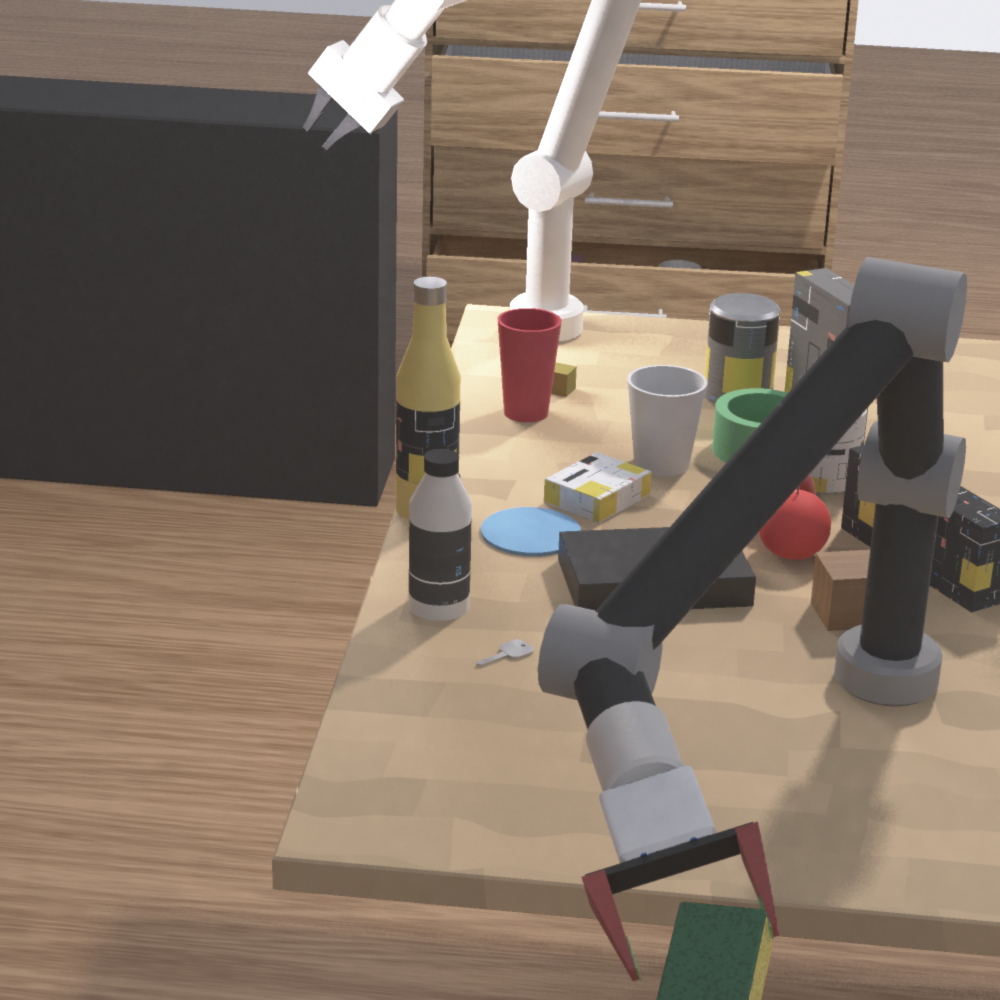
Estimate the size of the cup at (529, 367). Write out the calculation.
Actual span ≈ 12.0 cm
Edge pixels: (529, 308), (529, 422)
Span in the image = 422 − 308 = 114 px
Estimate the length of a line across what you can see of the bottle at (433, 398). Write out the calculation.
Actual span ≈ 5.9 cm
Edge pixels: (396, 398), (459, 398)
Span in the image = 459 − 396 = 63 px
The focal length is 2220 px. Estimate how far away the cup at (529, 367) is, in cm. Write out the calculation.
Distance = focal length × actual span / span in the image = 2220 × 12.0 / 114 = 233.7 cm
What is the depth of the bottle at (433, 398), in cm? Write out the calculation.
Distance = focal length × actual span / span in the image = 2220 × 5.9 / 63 = 207.9 cm
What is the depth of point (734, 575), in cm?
196.2
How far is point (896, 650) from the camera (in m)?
1.822
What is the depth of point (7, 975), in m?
2.551
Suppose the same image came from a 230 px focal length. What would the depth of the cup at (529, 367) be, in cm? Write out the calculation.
Distance = focal length × actual span / span in the image = 230 × 12.0 / 114 = 24.2 cm
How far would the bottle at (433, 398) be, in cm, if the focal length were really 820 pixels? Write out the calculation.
Distance = focal length × actual span / span in the image = 820 × 5.9 / 63 = 76.8 cm
